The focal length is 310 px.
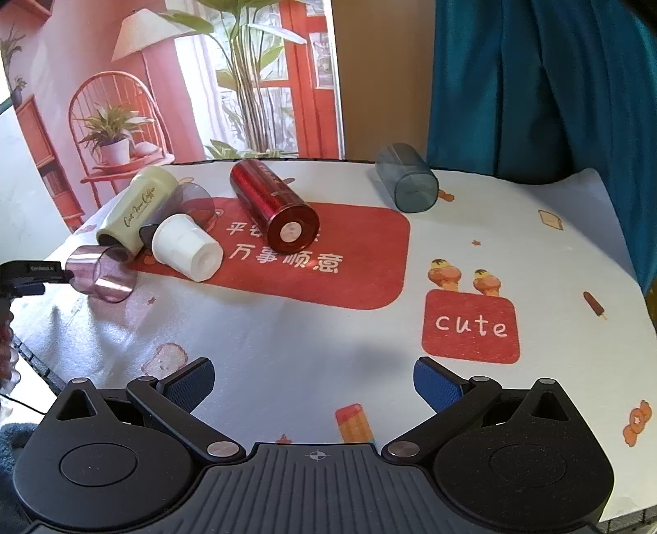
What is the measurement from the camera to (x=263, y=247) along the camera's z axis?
358 millimetres

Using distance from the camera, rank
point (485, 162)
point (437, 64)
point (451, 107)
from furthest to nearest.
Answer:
point (485, 162), point (451, 107), point (437, 64)

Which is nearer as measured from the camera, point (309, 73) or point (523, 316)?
point (523, 316)

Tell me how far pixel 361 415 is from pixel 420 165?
30.4cm

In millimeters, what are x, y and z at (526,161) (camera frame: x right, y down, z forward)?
(344, -205, 384)

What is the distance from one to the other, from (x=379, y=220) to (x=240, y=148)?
554mm

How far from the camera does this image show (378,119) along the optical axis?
56.6 centimetres

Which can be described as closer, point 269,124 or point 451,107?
point 451,107

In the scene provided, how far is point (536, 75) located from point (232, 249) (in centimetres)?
47.1

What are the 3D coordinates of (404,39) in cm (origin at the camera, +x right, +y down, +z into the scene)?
(14.9, -42.3, 38.1)

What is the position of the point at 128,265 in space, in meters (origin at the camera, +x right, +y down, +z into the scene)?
(-0.256, -0.029, 0.360)

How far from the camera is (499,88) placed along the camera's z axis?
31.1cm

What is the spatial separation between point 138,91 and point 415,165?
0.78m

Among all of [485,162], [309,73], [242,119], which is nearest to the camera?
[485,162]

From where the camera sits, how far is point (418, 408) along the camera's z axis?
0.682 feet

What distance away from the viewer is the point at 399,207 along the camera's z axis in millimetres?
372

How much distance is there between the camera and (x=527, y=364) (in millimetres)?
212

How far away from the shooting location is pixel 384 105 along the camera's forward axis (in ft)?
1.73

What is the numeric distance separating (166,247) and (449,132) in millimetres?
449

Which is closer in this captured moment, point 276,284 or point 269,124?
point 276,284

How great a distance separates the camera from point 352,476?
1.94 inches

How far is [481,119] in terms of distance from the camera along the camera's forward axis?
37.5cm

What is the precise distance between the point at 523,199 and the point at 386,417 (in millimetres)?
399
